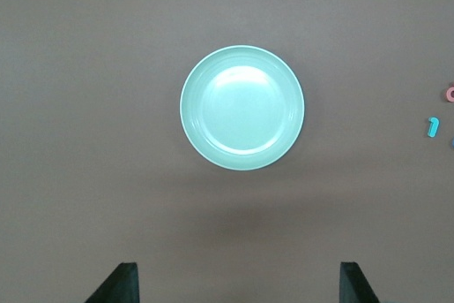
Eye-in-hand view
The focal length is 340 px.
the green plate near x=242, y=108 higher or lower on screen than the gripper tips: higher
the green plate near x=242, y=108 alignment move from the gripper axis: 2.2 cm to the left, 8.0 cm up
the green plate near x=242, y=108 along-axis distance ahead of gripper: 40.6 cm
